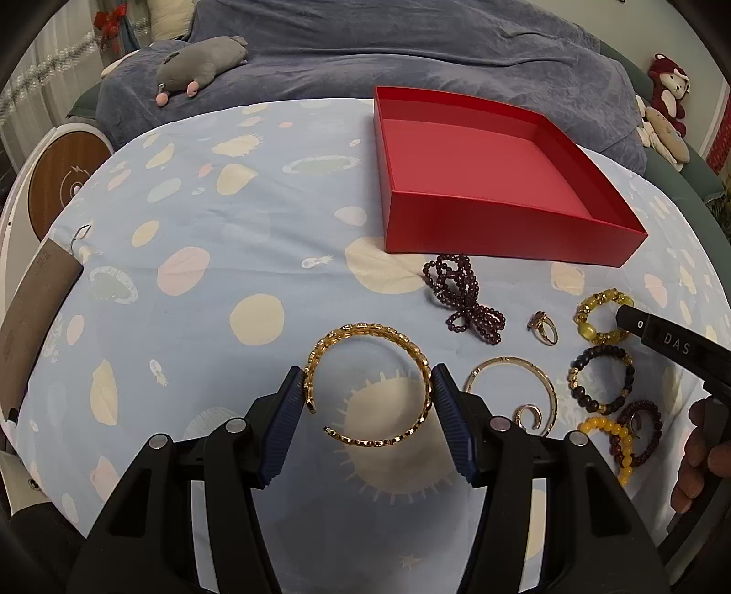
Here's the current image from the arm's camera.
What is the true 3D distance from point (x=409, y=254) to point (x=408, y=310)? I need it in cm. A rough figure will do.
4 centimetres

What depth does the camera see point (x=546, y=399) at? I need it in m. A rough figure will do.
0.13 metres

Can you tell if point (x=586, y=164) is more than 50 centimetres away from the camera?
no

